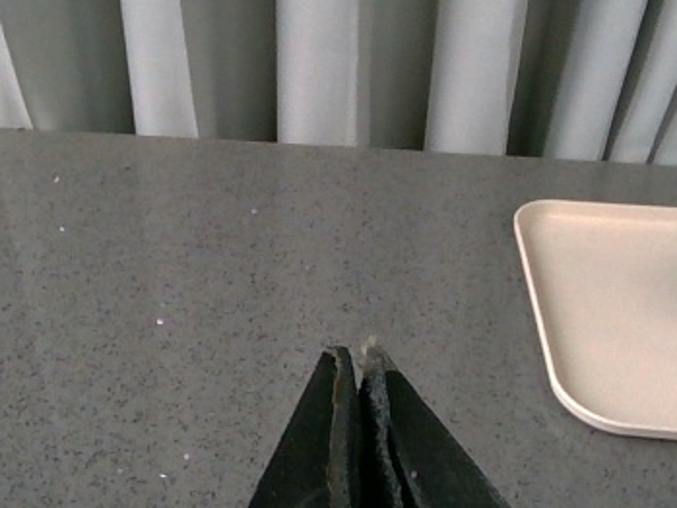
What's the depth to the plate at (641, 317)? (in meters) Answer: 0.499 m
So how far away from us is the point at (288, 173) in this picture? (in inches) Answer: 24.9 in
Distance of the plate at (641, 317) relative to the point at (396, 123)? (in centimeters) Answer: 28.8 cm
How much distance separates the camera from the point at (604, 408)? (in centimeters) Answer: 43.1 cm
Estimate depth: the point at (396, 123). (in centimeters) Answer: 69.9 cm
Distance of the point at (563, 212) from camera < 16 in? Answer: No
